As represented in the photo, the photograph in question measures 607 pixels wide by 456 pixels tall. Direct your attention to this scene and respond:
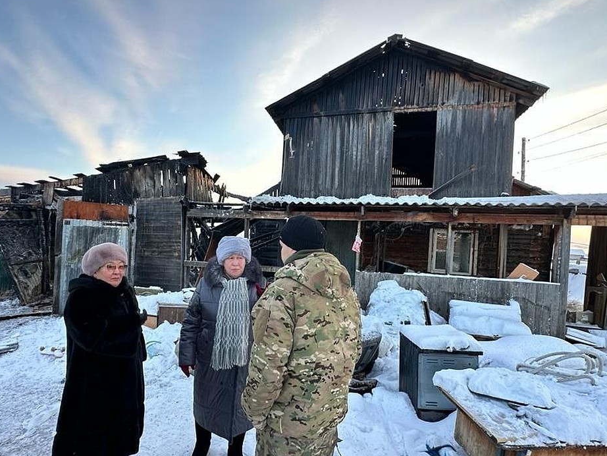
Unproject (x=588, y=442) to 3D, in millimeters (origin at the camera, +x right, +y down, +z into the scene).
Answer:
(2016, 1527, 2366)

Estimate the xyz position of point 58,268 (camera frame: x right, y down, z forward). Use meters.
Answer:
(-5.81, 0.96, 7.32)

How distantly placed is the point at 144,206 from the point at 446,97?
34.3ft

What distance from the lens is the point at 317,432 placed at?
1.80m

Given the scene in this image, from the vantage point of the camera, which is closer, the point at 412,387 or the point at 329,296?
the point at 329,296

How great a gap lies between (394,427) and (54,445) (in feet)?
10.7

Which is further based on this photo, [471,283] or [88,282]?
[471,283]

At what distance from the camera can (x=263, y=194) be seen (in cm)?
1259

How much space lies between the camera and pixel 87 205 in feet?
26.2

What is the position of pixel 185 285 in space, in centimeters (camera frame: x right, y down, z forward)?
(-414, 200, 1102)

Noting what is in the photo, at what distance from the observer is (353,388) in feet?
14.4

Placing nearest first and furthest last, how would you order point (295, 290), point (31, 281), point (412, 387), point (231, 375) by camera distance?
1. point (295, 290)
2. point (231, 375)
3. point (412, 387)
4. point (31, 281)

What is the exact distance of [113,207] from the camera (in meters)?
8.63

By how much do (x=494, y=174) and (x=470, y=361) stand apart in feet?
23.4

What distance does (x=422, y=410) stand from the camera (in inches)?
152

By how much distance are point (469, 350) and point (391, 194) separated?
6800mm

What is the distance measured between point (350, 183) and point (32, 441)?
30.0ft

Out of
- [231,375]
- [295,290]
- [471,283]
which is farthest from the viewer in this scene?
[471,283]

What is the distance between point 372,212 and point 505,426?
20.9 ft

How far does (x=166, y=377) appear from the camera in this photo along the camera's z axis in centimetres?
446

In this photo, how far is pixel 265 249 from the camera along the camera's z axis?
522 inches

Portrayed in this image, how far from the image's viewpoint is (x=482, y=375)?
10.1 feet

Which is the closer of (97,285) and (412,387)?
(97,285)
